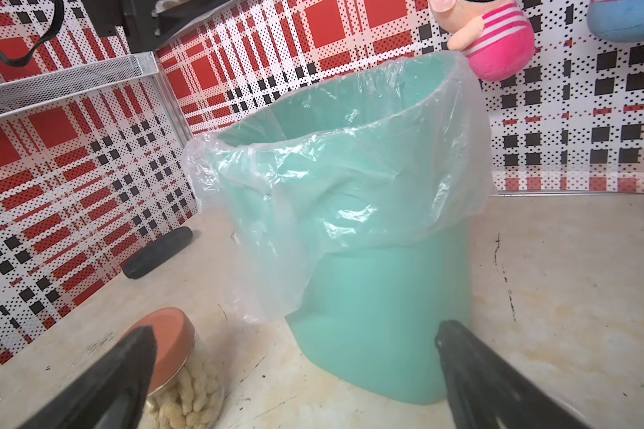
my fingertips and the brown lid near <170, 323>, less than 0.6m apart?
yes
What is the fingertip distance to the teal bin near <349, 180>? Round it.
0.11m
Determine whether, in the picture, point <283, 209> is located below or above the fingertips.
above
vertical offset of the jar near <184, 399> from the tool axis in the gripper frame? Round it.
down by 0.22m
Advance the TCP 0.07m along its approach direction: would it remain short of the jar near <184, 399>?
yes
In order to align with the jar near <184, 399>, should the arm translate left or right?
left
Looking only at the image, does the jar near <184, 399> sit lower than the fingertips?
yes
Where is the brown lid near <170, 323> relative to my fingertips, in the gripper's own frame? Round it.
left by 0.13m, then down by 0.17m, then forward by 0.15m
